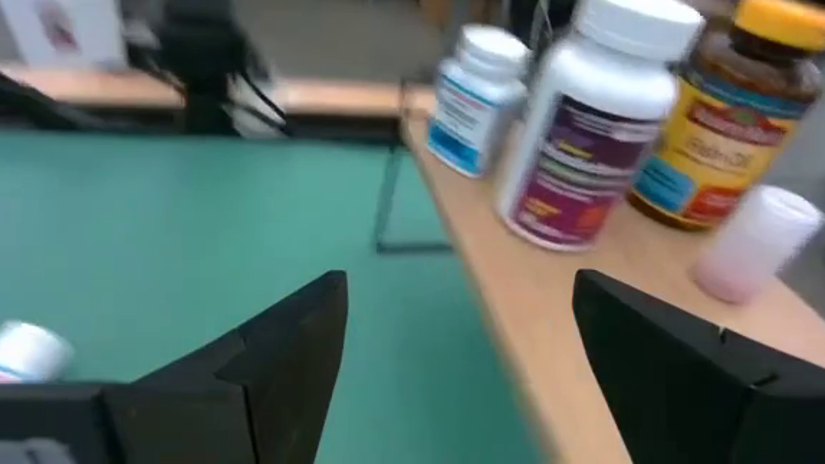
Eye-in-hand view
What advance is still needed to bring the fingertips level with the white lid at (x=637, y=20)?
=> Roughly 11 centimeters
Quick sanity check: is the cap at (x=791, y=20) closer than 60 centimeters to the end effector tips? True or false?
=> True
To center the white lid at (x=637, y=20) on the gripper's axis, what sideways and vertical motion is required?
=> Right 8 centimeters, up 6 centimeters
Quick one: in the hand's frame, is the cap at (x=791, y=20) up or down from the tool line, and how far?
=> Up 6 centimeters
